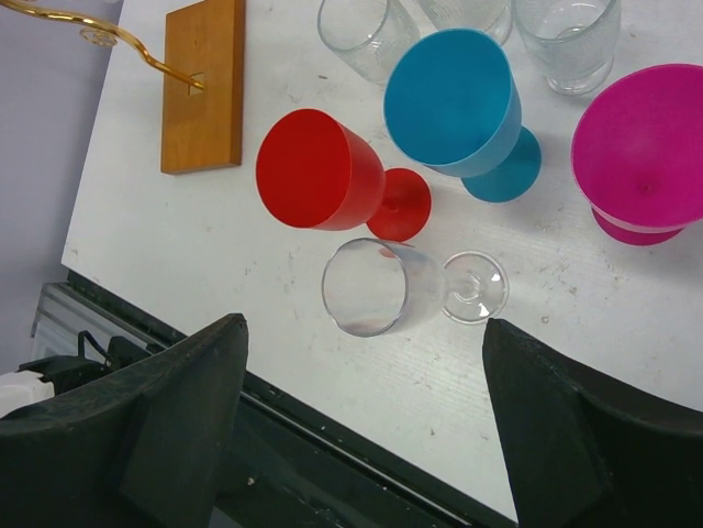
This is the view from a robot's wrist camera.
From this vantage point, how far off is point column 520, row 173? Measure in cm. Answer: 41.6
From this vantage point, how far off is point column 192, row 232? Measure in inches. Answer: 24.5
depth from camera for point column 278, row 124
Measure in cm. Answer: 34.8
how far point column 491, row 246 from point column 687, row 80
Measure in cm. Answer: 22.0
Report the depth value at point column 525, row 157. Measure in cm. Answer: 41.4
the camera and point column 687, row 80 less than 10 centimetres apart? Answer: no
